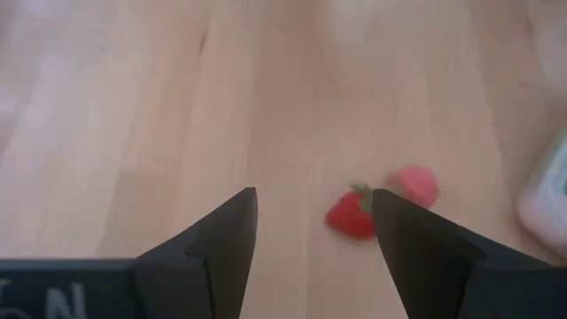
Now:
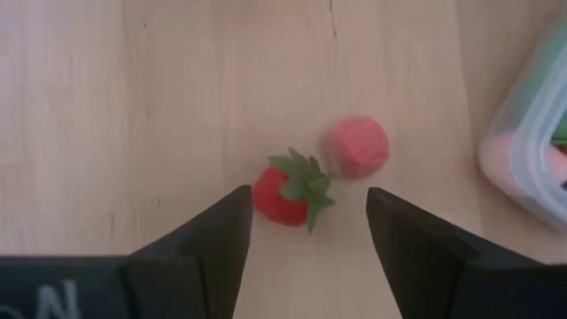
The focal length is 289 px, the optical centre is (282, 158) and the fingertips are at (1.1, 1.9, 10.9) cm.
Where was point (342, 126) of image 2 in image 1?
[402, 170]
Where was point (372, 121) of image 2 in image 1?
[426, 168]
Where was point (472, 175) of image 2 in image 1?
[514, 227]
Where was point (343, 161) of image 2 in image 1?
[402, 195]
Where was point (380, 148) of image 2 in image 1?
[432, 185]
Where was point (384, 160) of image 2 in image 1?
[436, 198]
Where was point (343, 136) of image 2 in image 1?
[402, 176]
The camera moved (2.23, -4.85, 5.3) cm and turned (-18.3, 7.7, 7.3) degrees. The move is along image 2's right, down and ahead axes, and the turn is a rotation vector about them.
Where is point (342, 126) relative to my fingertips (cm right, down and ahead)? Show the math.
In image 1: (402, 170)
Lens distortion: small
With the camera's turn undone = (402, 170) rotated by (18.3, -7.7, -7.3) degrees = (357, 64)
Shift in y = 64 − 126 = -62 px
Pixels from centre = 64 − 158 = -94 px
Depth = (focal length × move down − pixels from centre × move ahead) / shift = (289 × (-4.85) − (-94) × 5.3) / (-62) = (-1401.65 − (-498.2)) / (-62) = -903.45 / (-62) = 14.6 cm
Right of the camera = (x − centre x) × depth / focal length = (342 − 282) × 14.6 / 289 = 3.0 cm
Down from the camera = (y − centre y) × depth / focal length = (126 − 158) × 14.6 / 289 = -1.6 cm
Offset = (right, down, depth) − fingertips = (3.0, -1.6, 14.6) − (1.1, 1.9, 10.9) = (1.9, -3.5, 3.7) cm
Between the fingers? no
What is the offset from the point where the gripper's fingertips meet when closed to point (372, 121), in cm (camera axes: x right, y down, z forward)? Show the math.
In image 1: (426, 168)
Lens distortion: small
With the camera's turn undone = (426, 168) rotated by (18.3, -7.7, -7.3) degrees = (380, 59)
Shift in y = 59 − 121 = -62 px
Pixels from centre = 59 − 158 = -99 px
Depth = (focal length × move down − pixels from centre × move ahead) / shift = (289 × (-4.85) − (-99) × 5.3) / (-62) = (-1401.65 − (-524.7)) / (-62) = -876.95 / (-62) = 14.1 cm
Right of the camera = (x − centre x) × depth / focal length = (372 − 282) × 14.1 / 289 = 4.4 cm
Down from the camera = (y − centre y) × depth / focal length = (121 − 158) × 14.1 / 289 = -1.8 cm
Offset = (right, down, depth) − fingertips = (4.4, -1.8, 14.1) − (1.1, 1.9, 10.9) = (3.3, -3.7, 3.2) cm
Between the fingers? no
